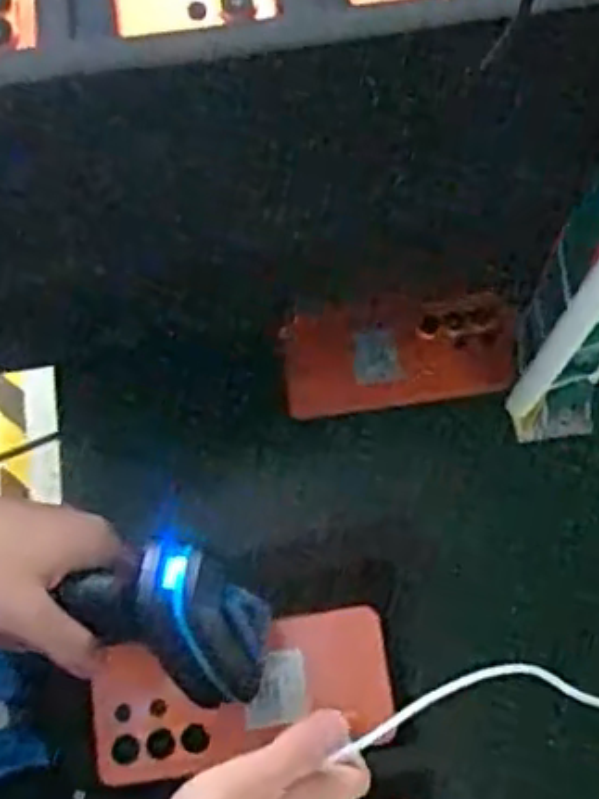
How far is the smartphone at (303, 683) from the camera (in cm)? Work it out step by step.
Opposite edges: (92, 723), (389, 672)
True size across the view ≈ 17.4 cm
Size in the image = √((389 - 92)² + (723 - 672)²) = 301 px
Focal length ≈ 1040 px
Distance = focal length · true size / size in the image = 1040 · 17.4 / 301 = 60.1 cm
